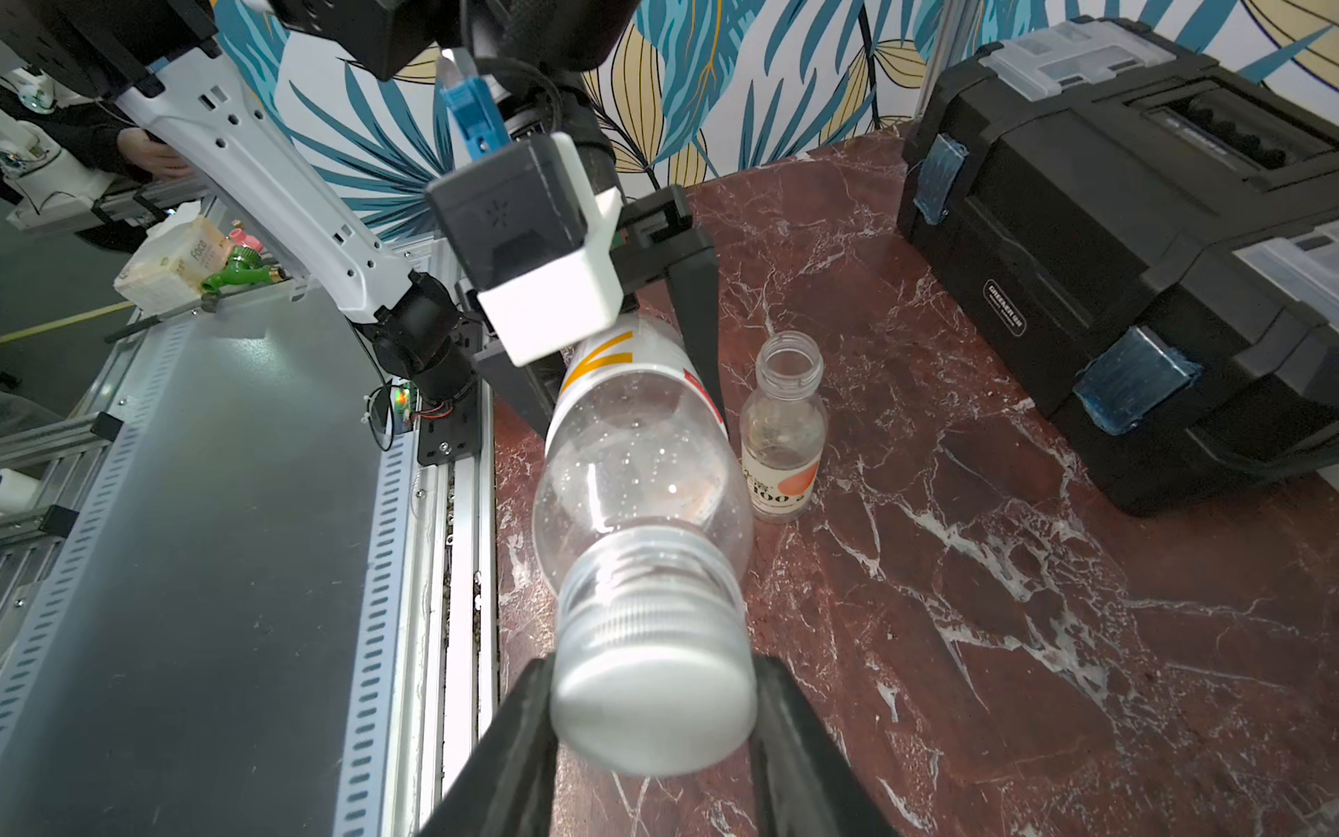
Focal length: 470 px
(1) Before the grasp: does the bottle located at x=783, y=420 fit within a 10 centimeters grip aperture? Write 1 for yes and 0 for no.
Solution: 1
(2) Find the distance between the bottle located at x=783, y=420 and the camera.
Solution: roughly 31.7 centimeters
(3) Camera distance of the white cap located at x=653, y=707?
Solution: roughly 7.8 centimeters
